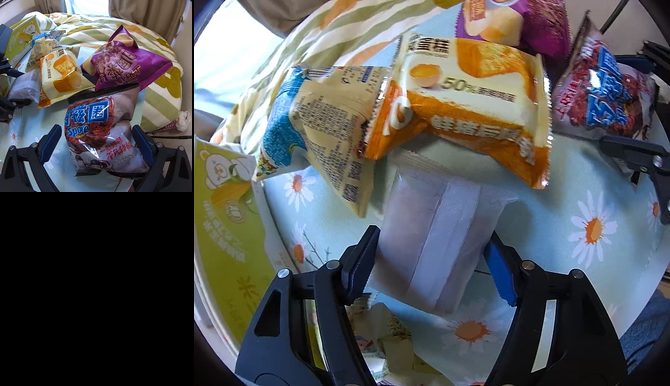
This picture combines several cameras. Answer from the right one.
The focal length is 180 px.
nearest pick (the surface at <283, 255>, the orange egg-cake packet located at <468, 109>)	The orange egg-cake packet located at <468, 109>.
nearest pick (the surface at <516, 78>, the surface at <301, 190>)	The surface at <516, 78>.
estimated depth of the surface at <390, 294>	10 cm.
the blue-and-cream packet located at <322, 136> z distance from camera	8 cm.
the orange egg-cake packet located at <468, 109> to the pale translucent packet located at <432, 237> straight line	7 cm.
